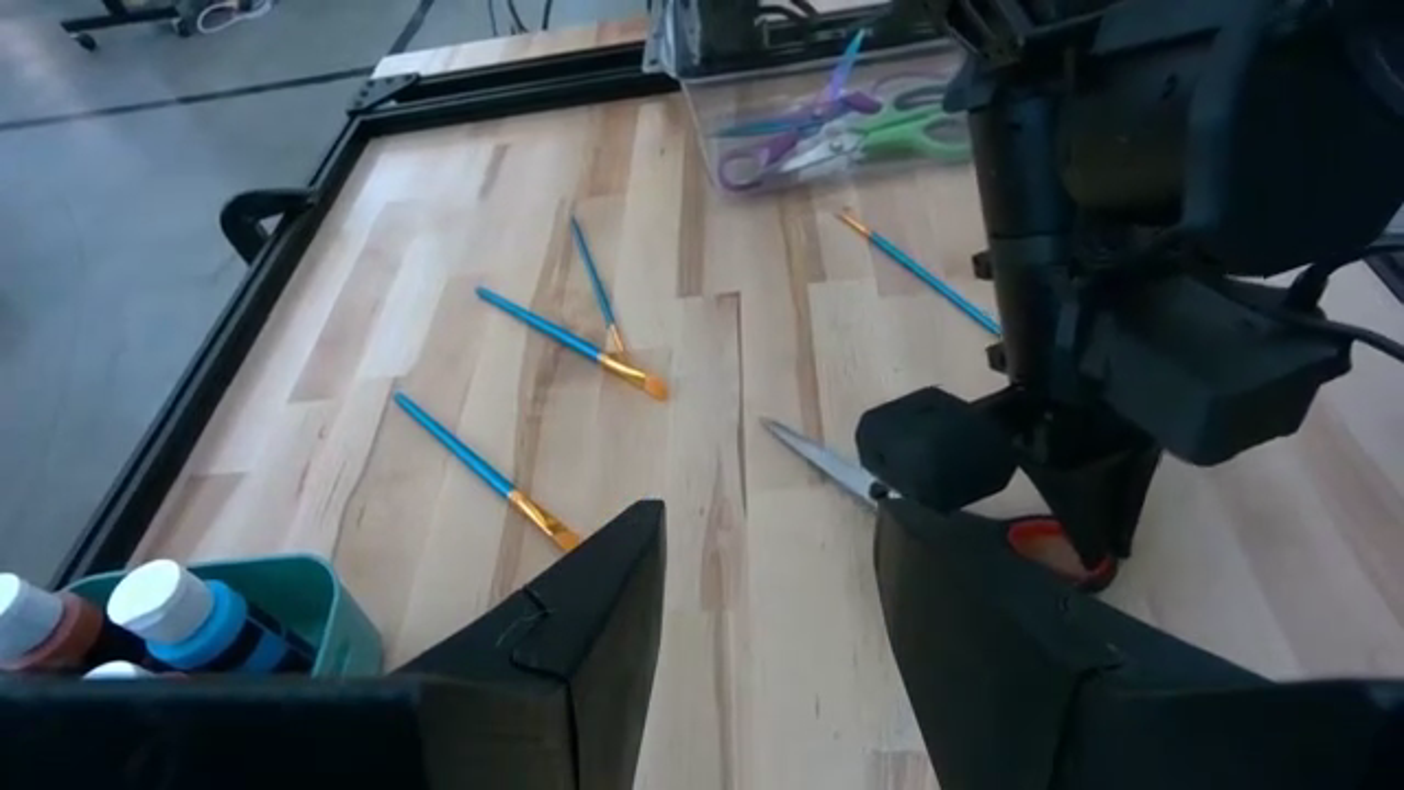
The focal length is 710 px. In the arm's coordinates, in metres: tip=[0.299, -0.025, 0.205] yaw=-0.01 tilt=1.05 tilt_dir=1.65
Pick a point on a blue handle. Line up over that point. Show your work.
Blue handle: pixel (499, 483)
Going straight down, the gripper lands: below the picture
Gap right in the picture ≈ -0.163 m
Gap up in the picture ≈ 0.162 m
Picture right, in the arm's axes = (cos(yaw), sin(yaw)) = (cos(-0.01), sin(-0.01)) = (1.000, -0.010)
Picture up, in the arm's axes = (-sin(yaw), cos(yaw)) = (0.010, 1.000)
Move = gap right × picture right + gap up × picture up = -0.163 × (1.000, -0.010) + 0.162 × (0.010, 1.000) = (-0.161, 0.164) m
New position = tip + move = (0.299, -0.025) + (-0.161, 0.164) = (0.138, 0.139) m
Length of the move = √((-0.161)² + 0.164²) = 0.230 m
Lined up already (within 0.02 m)? 0.230 ≥ 0.02, so no
